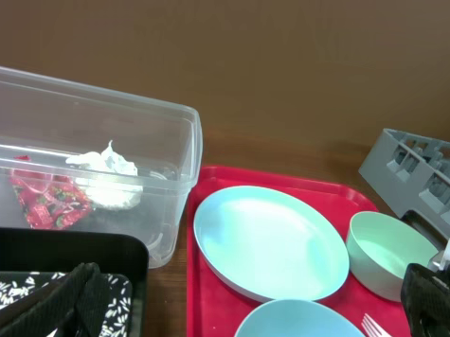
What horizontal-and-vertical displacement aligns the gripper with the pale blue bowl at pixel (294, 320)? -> 0.033m right, then 0.150m down
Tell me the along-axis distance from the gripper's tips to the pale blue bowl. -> roughly 0.102m
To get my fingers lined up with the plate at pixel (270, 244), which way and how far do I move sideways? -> 0.018m right
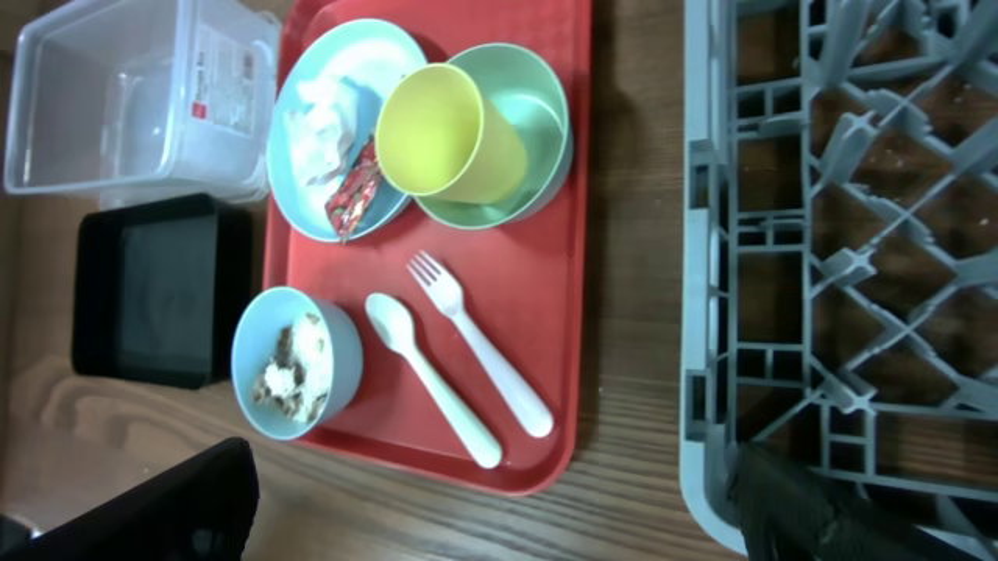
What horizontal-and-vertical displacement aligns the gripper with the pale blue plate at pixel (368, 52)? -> 0.108m left, then 0.069m up
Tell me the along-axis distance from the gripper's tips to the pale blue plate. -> roughly 0.393m
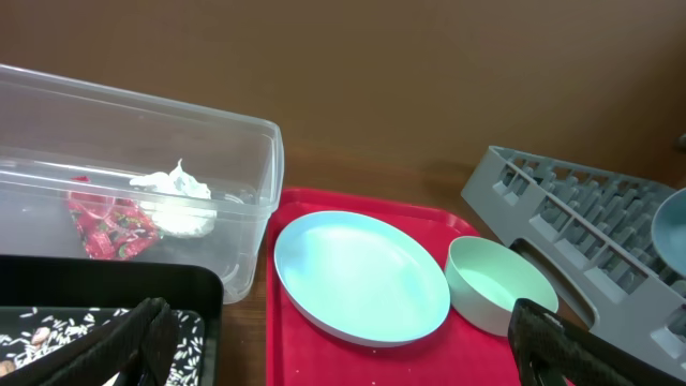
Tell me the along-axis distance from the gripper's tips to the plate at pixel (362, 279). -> roughly 0.220m
